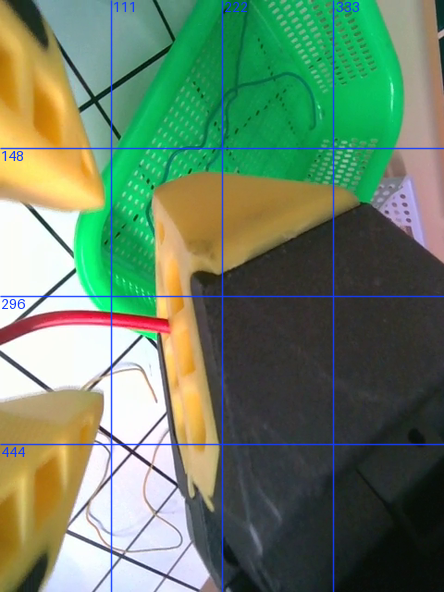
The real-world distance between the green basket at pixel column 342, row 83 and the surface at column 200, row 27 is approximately 0.246 m.
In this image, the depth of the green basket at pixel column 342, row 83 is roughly 0.424 m.
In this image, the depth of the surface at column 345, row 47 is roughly 0.383 m.
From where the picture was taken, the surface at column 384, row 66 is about 0.388 m away.
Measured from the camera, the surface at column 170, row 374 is 0.084 m away.
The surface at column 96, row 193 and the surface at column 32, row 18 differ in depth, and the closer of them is the surface at column 32, row 18.
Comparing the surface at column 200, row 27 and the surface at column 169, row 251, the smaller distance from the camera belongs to the surface at column 169, row 251.
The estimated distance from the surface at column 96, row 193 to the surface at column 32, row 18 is 0.033 m.
